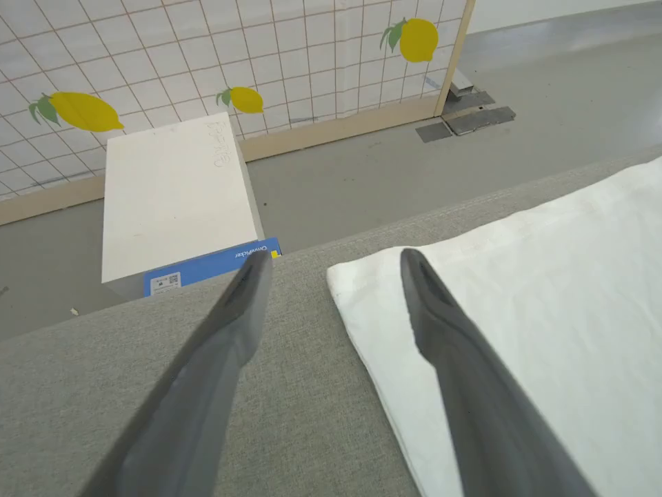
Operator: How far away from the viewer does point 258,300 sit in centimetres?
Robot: 9.5 centimeters.
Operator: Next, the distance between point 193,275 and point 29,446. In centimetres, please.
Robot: They're about 30.2 centimeters apart.
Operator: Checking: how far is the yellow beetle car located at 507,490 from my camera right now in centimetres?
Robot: This photo doesn't show any yellow beetle car.
